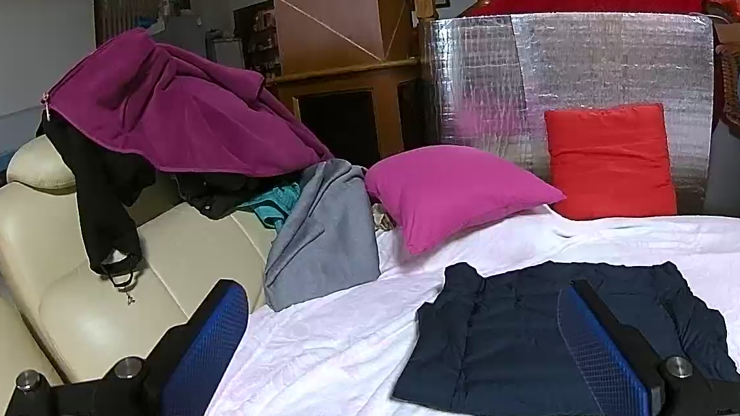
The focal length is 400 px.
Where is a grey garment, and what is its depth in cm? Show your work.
Pixel: (325, 250)
Edges: (274, 239), (372, 223)
Apparent size = √((372 − 274)² + (239 − 223)²) = 99 px
True size ≈ 23.2 cm
Depth = focal length × true size / apparent size = 400 × 23.2 / 99 = 93.7 cm
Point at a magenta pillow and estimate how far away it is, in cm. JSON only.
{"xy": [438, 191], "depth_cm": 87.2}
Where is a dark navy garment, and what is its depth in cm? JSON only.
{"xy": [489, 353], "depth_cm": 50.7}
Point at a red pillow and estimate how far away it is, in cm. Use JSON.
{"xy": [612, 167], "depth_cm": 106.6}
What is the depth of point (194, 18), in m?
3.836
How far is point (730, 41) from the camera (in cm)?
79.1
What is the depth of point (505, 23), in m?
1.202
